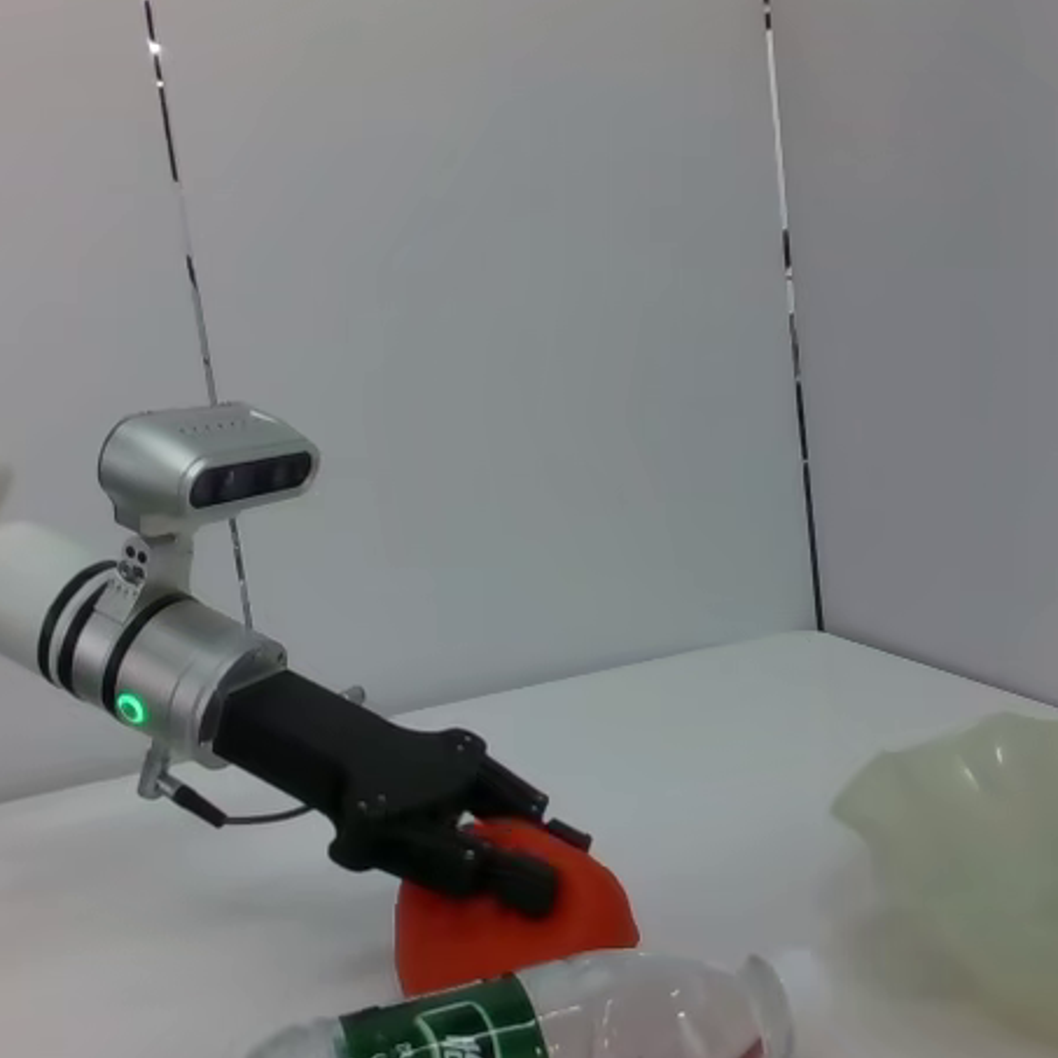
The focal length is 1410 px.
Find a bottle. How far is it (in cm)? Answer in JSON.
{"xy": [617, 1019], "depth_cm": 41.2}
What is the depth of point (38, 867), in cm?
73.0
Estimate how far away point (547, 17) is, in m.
0.902
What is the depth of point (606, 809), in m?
0.711
